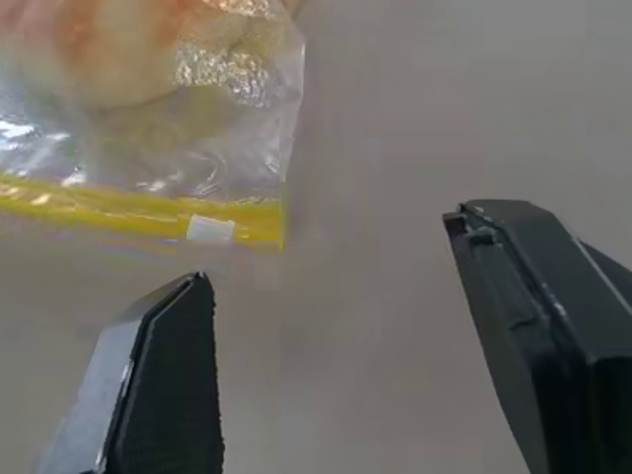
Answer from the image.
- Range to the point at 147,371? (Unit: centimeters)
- 7.3 centimeters.
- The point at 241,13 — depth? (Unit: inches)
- 6.7 inches.
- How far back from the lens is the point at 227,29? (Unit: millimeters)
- 169 millimeters.
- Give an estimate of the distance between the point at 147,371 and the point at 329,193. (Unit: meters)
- 0.097 meters.
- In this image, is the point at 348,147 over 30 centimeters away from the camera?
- Nope.
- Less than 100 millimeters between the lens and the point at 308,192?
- Nope.
